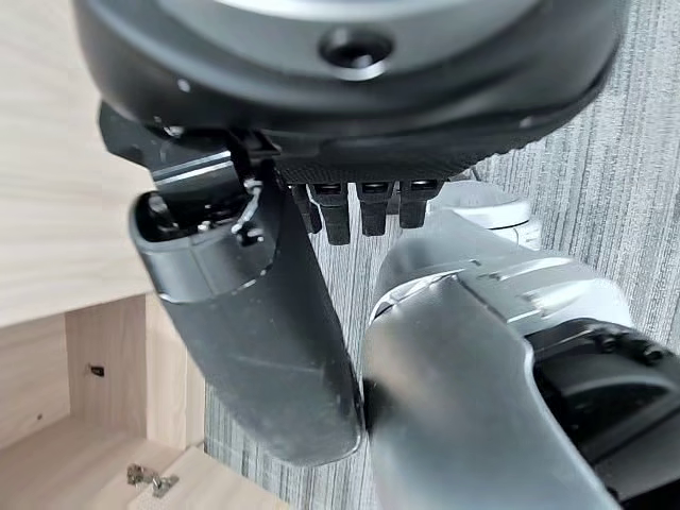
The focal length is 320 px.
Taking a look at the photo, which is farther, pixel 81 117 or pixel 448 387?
pixel 81 117

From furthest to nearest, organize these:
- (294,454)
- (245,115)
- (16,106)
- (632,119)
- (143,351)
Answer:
(143,351), (632,119), (16,106), (294,454), (245,115)

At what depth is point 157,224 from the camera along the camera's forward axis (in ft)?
0.19

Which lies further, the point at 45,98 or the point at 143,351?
the point at 143,351

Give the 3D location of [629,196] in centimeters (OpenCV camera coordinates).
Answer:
(38.2, -9.2, 41.7)

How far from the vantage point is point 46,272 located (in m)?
0.33

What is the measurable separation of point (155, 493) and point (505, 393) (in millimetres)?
617

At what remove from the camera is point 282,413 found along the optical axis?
0.08 m

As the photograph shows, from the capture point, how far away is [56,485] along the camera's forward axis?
0.48 metres

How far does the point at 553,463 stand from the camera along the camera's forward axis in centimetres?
9.6

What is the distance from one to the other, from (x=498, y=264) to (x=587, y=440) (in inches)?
3.57

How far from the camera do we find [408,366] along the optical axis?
0.15m

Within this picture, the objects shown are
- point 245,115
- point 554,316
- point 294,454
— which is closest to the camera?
point 245,115

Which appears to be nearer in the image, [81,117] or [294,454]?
[294,454]

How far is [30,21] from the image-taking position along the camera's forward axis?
11.36 inches

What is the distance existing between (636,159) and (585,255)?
0.445 ft

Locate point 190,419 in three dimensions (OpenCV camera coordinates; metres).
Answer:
(-0.275, 0.283, 0.589)

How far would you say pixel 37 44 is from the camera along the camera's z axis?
0.977 feet

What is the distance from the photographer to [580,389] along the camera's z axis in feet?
0.36

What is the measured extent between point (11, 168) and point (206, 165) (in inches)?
14.97

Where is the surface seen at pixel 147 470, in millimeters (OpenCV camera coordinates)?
(-329, 349, 542)

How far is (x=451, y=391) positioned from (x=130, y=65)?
13.8 cm

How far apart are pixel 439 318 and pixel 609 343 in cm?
6.6
